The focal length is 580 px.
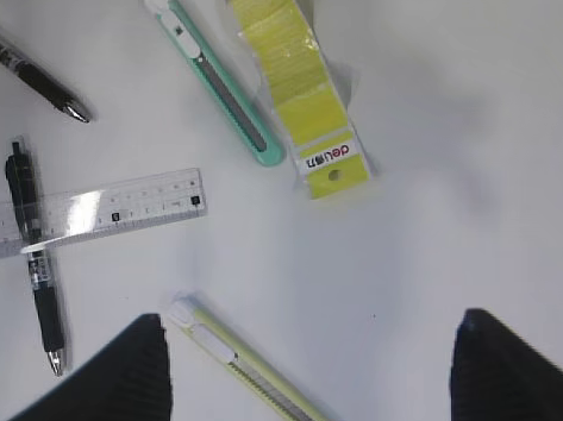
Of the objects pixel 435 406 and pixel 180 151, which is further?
pixel 180 151

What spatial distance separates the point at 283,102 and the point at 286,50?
0.110 feet

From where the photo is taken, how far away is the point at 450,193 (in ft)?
1.046

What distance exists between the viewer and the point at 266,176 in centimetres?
34.5

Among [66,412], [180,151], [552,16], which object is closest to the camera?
[66,412]

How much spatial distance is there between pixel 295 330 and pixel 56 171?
0.593 ft

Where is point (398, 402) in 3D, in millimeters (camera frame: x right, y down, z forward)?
(64, 106, 322)

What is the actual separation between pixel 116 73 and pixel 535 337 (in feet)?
0.950

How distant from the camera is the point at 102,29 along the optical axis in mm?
373

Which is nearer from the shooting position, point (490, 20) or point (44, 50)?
point (490, 20)

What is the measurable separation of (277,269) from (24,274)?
164 mm

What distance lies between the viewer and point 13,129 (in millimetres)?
385

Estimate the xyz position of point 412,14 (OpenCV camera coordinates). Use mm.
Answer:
(74, -111, 327)

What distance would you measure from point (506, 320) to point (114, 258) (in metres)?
0.232

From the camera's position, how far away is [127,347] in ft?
0.333

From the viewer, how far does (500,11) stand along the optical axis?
0.316 meters

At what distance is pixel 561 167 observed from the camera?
12.02 inches

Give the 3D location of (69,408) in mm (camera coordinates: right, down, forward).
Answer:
(-30, 28, 84)

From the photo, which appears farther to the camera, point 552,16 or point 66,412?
point 552,16

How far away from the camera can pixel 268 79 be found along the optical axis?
343mm

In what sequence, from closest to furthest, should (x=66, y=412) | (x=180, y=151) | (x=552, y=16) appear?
(x=66, y=412)
(x=552, y=16)
(x=180, y=151)

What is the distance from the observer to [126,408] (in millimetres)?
97

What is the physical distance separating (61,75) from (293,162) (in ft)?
0.530
